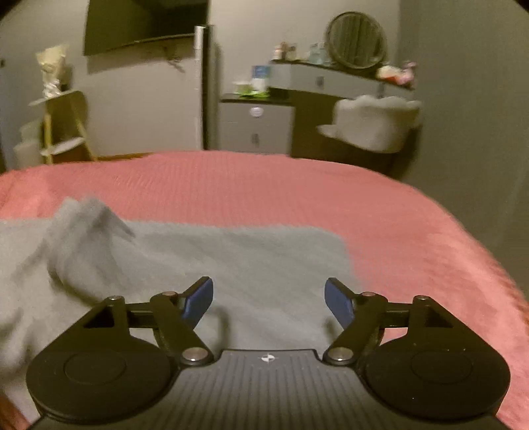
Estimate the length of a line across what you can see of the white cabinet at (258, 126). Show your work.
Physical span ≈ 46.0 cm
Endpoints: (217, 123), (293, 130)
Span in pixels = √((293 - 217)² + (130 - 123)²) = 76 px
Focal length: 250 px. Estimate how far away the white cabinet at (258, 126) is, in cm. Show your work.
Distance = focal length · physical span / span in pixels = 250 · 46.0 / 76 = 151.3 cm
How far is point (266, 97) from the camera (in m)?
1.434
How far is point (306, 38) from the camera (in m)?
1.372
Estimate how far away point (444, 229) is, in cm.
44.5
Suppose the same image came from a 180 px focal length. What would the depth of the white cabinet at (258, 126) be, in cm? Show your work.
Distance = focal length · physical span / span in pixels = 180 · 46.0 / 76 = 108.9 cm
